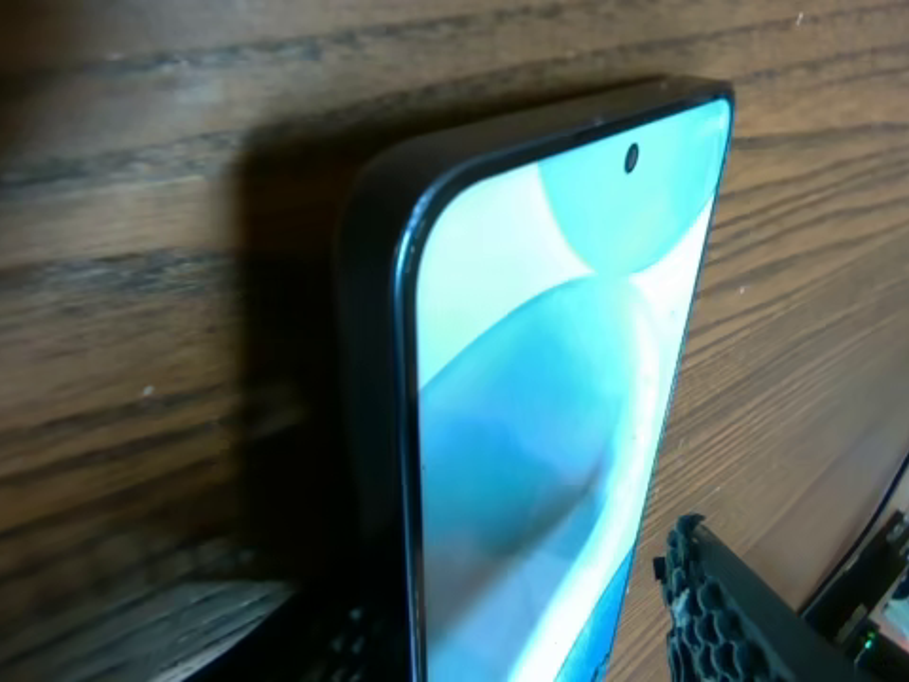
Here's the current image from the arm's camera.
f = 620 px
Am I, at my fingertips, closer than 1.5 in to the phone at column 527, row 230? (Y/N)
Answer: N
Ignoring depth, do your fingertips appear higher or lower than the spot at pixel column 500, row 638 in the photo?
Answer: higher
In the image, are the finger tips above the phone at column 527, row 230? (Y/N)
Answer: N
